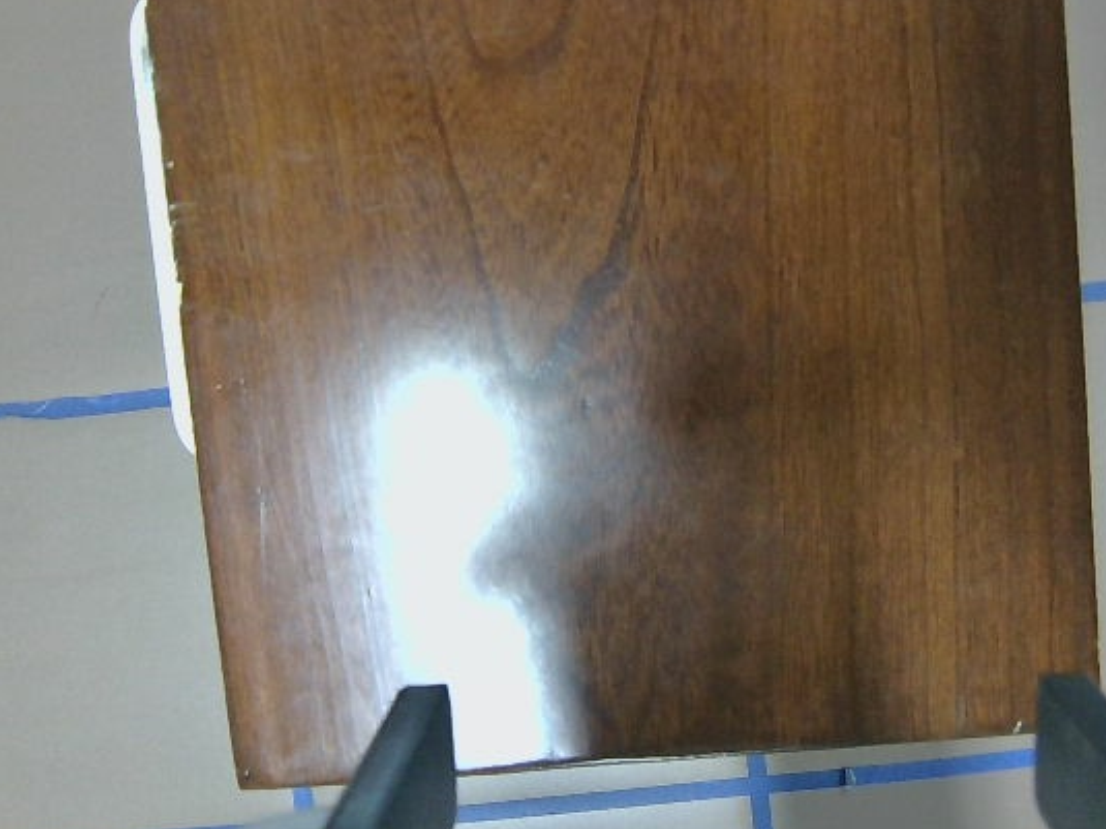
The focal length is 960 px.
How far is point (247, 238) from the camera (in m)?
0.278
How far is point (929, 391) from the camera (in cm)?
27.8
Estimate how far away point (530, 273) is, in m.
0.278
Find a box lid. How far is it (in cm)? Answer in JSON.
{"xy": [615, 311], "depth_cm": 27.8}
